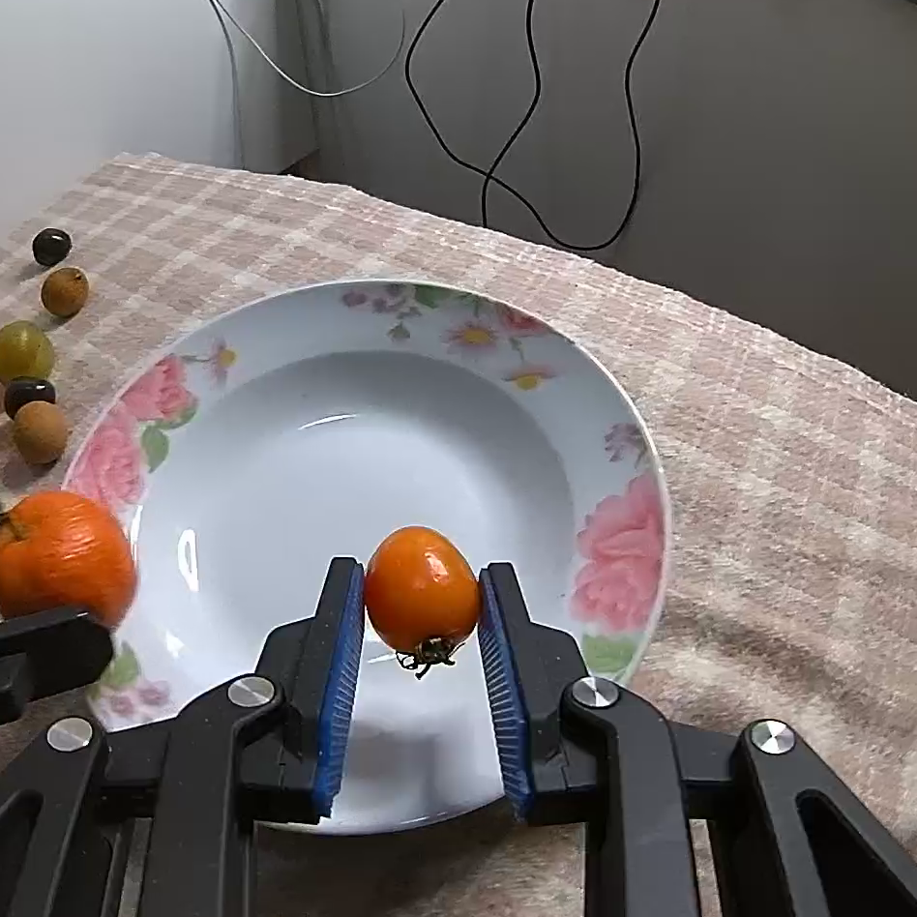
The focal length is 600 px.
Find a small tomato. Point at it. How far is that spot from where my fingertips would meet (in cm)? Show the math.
Where the fingertips would meet: pixel (418, 592), depth ≈ 12.9 cm
Small tomato: pixel (422, 599), depth ≈ 10.7 cm
Forward = object depth - fingertip depth = 10.7 - 12.9 = -2.2 cm
Right of the fingertips ≈ 0.0 cm
Down from the fingertips ≈ -0.5 cm
Total distance = √(forward² + right² + down²) = √((-2.2)² + 0.0² + (-0.5)²) = 2.3 cm
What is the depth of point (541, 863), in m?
0.116
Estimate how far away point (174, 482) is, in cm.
18.3
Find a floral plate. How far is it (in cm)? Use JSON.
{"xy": [613, 437], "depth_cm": 16.6}
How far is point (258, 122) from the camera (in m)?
0.568
